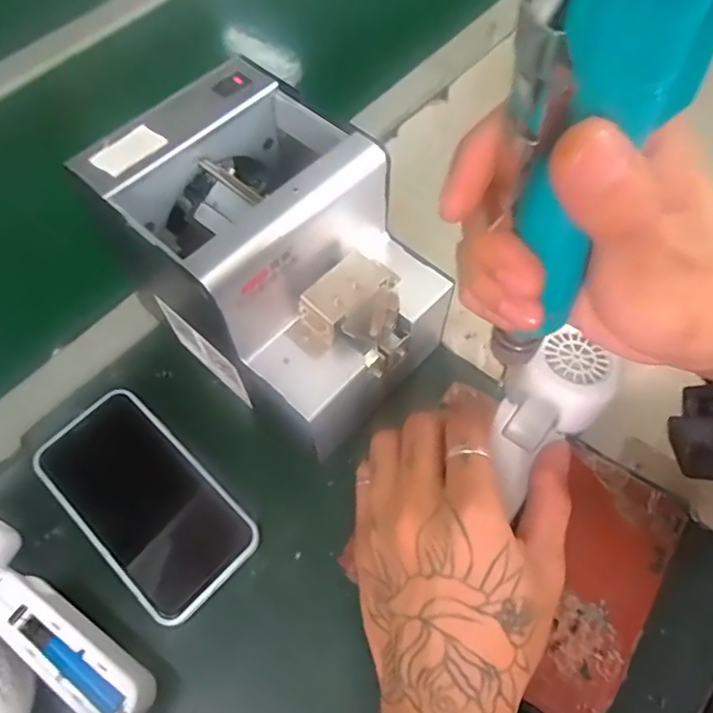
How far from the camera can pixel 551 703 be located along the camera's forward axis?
0.881 ft

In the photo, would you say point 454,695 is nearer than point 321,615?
Yes

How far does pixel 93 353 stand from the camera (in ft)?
1.335

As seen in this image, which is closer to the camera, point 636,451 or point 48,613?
point 48,613

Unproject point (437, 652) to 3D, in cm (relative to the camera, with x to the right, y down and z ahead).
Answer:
(3.4, 12.4, 23.7)

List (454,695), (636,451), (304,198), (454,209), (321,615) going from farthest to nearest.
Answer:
(636,451)
(321,615)
(304,198)
(454,695)
(454,209)

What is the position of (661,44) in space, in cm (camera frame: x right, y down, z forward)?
(7.5, -7.7, 13.9)

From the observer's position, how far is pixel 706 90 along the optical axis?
1.760 feet

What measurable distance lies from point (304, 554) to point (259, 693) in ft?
0.250

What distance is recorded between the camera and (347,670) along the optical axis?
316mm

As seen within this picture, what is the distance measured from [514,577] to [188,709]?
0.653ft

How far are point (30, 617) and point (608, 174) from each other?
33.1 cm

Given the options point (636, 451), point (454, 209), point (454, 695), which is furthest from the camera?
point (636, 451)

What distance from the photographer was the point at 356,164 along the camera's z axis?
29.5 centimetres

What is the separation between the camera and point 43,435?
1.220 ft

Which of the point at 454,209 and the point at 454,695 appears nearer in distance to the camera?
the point at 454,209

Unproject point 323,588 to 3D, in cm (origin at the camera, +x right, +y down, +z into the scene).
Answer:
(-2.0, 13.8, 33.6)

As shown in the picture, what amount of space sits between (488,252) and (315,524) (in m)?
0.218

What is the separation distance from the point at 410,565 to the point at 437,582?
0.014 metres

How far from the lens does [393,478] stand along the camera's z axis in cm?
27.0

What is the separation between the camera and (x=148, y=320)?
41.3 cm

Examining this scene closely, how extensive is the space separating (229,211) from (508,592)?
0.239m

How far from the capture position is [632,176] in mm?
157
